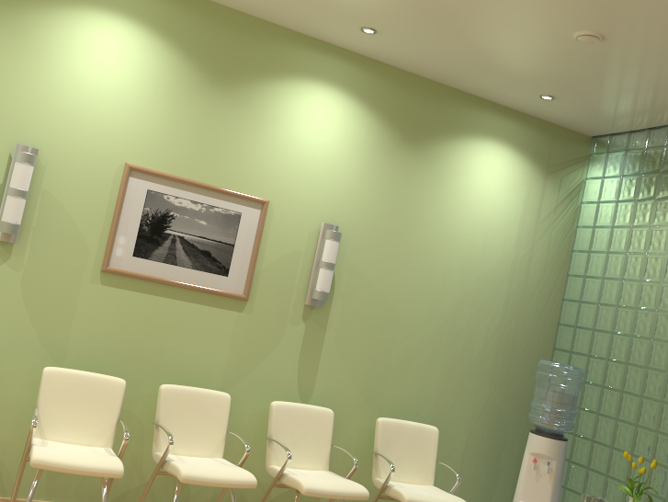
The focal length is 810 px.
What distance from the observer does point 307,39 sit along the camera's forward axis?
18.3ft

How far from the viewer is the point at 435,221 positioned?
610 cm

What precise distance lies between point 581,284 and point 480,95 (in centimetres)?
169

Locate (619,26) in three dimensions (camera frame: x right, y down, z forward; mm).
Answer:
(1531, -1206, 4430)

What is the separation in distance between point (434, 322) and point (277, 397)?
4.40 ft

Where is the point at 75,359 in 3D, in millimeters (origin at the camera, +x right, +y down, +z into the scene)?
(-1588, 670, 4955)

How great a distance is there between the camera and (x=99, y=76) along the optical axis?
4959 millimetres

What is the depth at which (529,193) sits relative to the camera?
6.49 m

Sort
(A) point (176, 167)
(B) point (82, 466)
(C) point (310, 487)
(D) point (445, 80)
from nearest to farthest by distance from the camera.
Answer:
1. (B) point (82, 466)
2. (C) point (310, 487)
3. (A) point (176, 167)
4. (D) point (445, 80)

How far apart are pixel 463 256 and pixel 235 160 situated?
76.7 inches

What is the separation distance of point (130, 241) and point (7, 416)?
1.27 m

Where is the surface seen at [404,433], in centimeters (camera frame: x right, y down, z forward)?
(50, 128, 579)

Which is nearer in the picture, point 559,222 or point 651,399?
point 651,399

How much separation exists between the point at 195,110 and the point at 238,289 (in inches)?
47.5

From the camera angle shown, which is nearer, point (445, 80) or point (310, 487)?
point (310, 487)

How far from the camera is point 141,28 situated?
5.07 metres

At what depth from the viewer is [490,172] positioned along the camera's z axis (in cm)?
631

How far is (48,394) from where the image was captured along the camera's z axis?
4671mm

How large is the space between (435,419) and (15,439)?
2984 millimetres

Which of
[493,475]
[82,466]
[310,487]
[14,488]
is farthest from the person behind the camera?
[493,475]

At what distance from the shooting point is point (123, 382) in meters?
4.87

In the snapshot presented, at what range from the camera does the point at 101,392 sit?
4805mm

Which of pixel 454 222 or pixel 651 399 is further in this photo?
pixel 454 222
